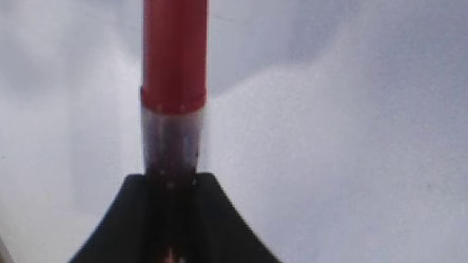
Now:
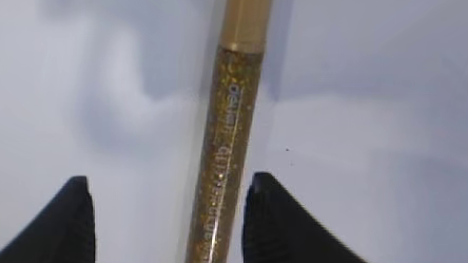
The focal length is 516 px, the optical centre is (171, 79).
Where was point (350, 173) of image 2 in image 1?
[57, 142]
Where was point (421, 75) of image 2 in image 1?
[52, 27]
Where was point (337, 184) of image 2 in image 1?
[53, 156]
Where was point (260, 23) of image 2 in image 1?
out of view
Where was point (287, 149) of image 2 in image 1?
out of view
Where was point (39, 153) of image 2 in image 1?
out of view
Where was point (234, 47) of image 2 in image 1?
out of view
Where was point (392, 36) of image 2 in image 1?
[2, 3]
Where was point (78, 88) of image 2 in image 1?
out of view
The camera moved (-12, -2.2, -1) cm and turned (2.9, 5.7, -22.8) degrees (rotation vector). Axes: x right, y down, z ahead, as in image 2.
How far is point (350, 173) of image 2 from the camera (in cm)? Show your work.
Match in image 1: (57, 142)
Lens distortion: small
Without the rotation = (57, 142) rotated by (-2.9, -5.7, 22.8) degrees = (-19, 109)
Shift in x = -19 - 350 = -369 px
Pixels from centre = -19 - 171 = -190 px
Depth = (focal length × move right - pixels from centre × move ahead) / shift = (516 × (-12) - (-190) × (-1)) / (-369) = (-6192 - 190) / (-369) = -6382 / (-369) = 17.3 cm
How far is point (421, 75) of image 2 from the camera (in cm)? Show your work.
Match in image 1: (52, 27)
Lens distortion: small
Without the rotation = (52, 27) rotated by (-2.9, -5.7, 22.8) degrees = (24, -1)
Shift in x = 24 - 421 = -397 px
Pixels from centre = 24 - 171 = -147 px
Depth = (focal length × move right - pixels from centre × move ahead) / shift = (516 × (-12) - (-147) × (-1)) / (-397) = (-6192 - 147) / (-397) = -6339 / (-397) = 16.0 cm
